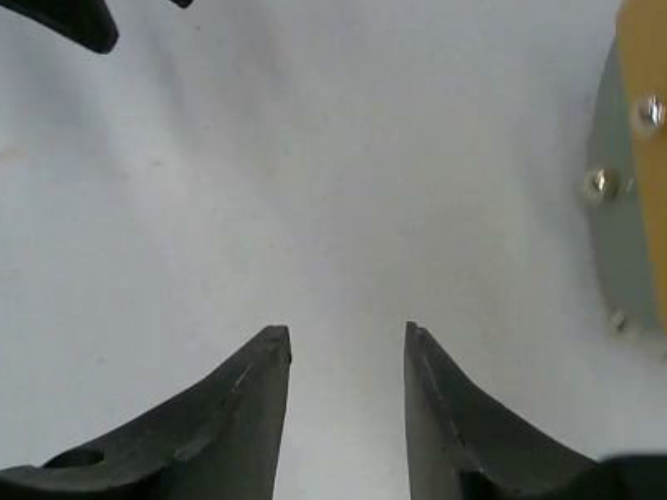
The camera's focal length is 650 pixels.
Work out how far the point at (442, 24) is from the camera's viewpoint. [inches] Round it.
about 21 in
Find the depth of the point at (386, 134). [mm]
about 483 mm
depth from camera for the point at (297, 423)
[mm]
about 396 mm
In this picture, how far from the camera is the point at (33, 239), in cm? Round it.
about 44 cm
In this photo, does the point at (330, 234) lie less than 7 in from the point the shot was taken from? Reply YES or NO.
NO
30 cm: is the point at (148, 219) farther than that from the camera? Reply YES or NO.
YES
